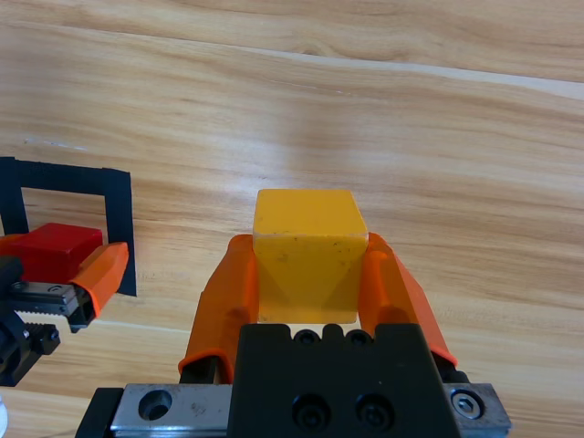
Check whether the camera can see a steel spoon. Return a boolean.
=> False
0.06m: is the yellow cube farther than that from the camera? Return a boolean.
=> True
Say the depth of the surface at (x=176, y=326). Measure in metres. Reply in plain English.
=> The surface at (x=176, y=326) appears at a camera distance of 0.295m.
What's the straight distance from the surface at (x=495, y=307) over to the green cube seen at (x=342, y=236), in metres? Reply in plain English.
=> I'd need a view that shows the green cube, and this one doesn't.
